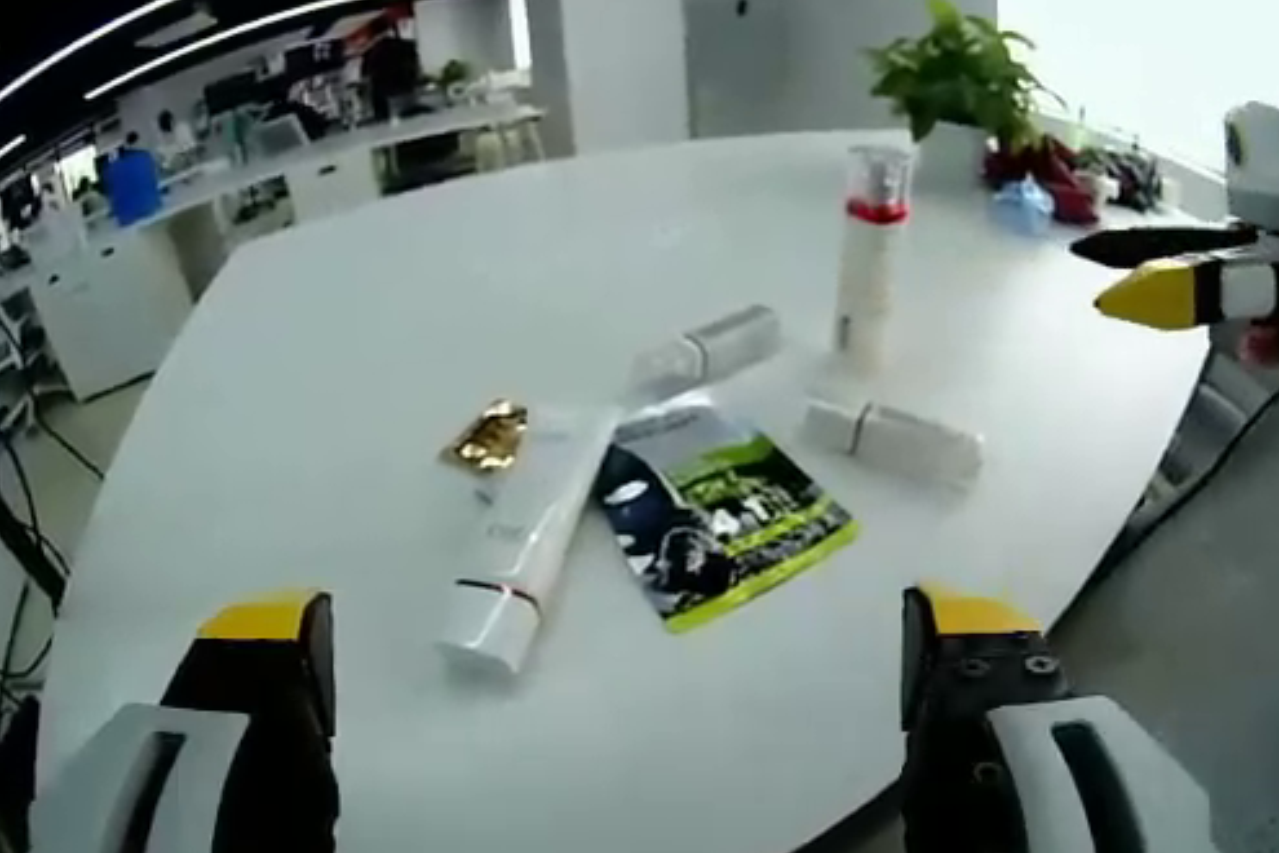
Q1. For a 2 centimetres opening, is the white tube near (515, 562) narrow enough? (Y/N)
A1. N.

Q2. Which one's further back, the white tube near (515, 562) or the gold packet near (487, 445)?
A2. Looks like the gold packet.

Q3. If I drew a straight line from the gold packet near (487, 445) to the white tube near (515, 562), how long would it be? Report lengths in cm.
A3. About 12.7 centimetres.

